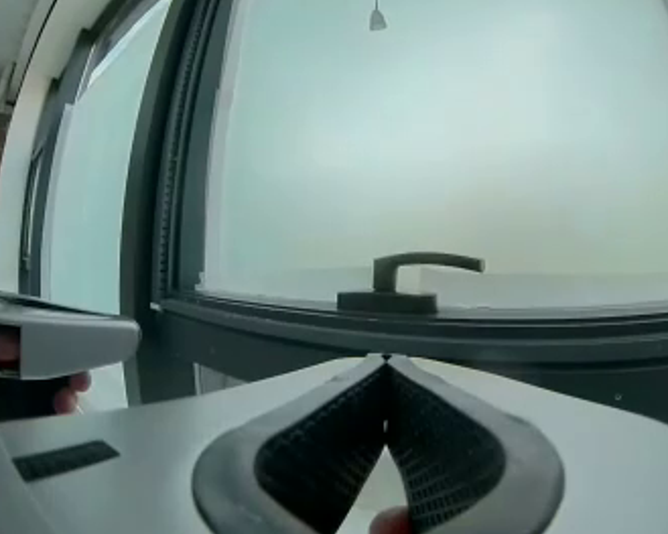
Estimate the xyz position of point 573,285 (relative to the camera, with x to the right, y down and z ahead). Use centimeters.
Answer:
(23.6, 2.8, 25.3)

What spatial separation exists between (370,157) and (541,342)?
0.287m

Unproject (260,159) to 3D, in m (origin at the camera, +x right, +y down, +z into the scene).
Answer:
(-0.124, -0.173, 0.484)

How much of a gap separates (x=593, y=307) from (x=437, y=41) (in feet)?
1.223

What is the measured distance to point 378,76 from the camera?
1.198ft

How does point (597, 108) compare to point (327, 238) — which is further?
point (327, 238)

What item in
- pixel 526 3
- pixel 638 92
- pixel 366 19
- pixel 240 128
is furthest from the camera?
pixel 240 128

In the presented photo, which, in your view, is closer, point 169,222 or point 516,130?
point 516,130

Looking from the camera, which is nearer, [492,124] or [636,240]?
[636,240]

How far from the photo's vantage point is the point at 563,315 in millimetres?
236

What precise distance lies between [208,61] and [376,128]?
1.375 ft

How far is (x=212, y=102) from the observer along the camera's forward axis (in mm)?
544

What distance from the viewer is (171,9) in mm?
509

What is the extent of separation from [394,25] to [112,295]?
0.985 metres

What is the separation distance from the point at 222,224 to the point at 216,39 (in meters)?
0.393

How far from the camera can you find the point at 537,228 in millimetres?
270

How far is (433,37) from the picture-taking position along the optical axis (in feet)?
1.047

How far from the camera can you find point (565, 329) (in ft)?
0.712

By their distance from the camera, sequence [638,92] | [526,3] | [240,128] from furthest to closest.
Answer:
1. [240,128]
2. [526,3]
3. [638,92]

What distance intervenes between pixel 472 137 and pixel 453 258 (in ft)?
0.469

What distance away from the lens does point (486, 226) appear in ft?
0.982

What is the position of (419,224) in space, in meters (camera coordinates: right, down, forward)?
(0.098, -0.048, 0.341)

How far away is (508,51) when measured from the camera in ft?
0.880
